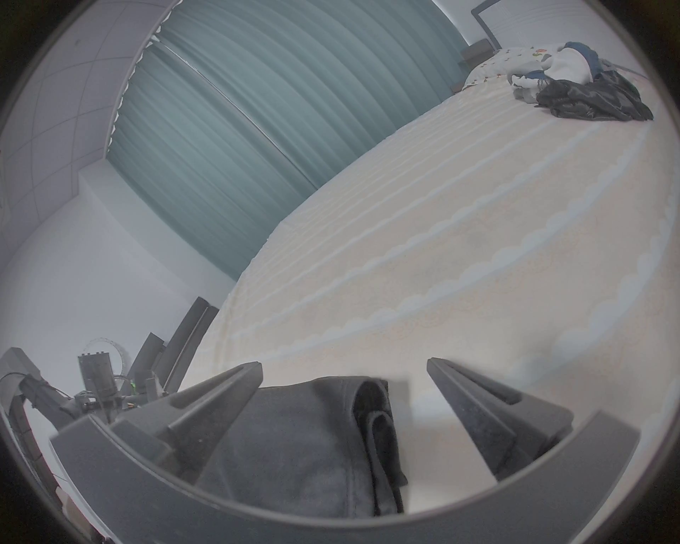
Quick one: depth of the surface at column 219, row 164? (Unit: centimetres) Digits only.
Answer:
128.9
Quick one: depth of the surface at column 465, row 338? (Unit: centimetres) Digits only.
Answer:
9.8
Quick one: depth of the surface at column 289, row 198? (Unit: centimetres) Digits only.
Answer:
151.1
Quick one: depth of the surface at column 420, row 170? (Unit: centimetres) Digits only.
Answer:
30.1
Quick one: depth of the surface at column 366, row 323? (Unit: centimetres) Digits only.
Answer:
16.3
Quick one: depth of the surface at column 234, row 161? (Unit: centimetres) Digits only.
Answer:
128.2
